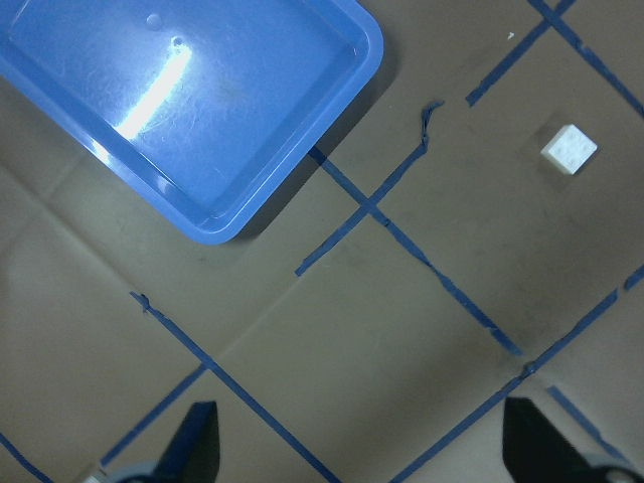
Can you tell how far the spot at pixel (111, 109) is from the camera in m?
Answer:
0.471m
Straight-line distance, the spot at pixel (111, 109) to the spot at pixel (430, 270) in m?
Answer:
0.360m
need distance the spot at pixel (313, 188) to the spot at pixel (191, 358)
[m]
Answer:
0.226m
